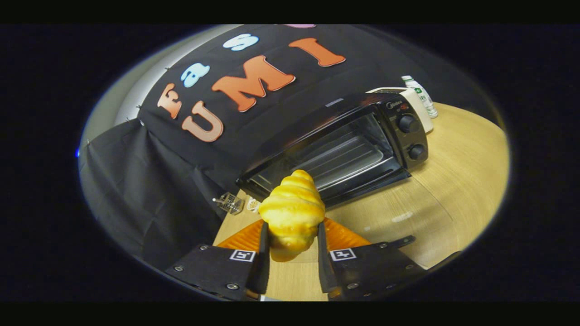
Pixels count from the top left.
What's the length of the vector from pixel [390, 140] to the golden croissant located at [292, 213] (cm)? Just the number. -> 20.5
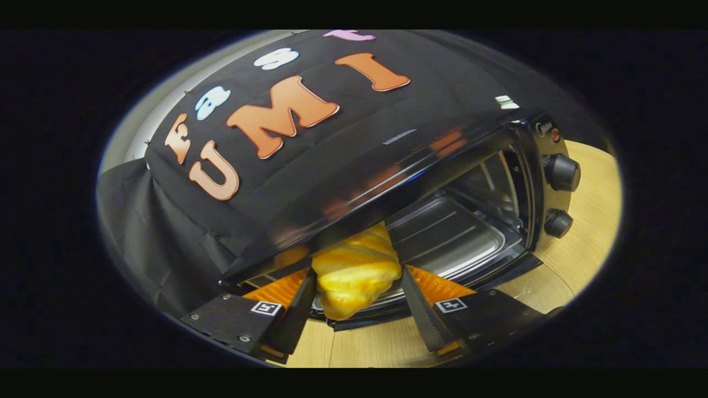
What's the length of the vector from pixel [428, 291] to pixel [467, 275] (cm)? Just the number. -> 10.1
